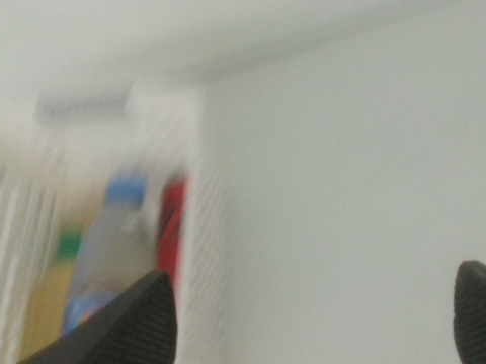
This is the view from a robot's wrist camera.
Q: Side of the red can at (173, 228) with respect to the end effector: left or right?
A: left
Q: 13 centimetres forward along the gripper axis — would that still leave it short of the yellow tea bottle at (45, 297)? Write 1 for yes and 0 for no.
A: 1
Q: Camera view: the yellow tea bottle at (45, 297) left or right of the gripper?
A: left
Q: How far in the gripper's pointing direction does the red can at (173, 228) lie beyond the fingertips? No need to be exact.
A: 28 centimetres
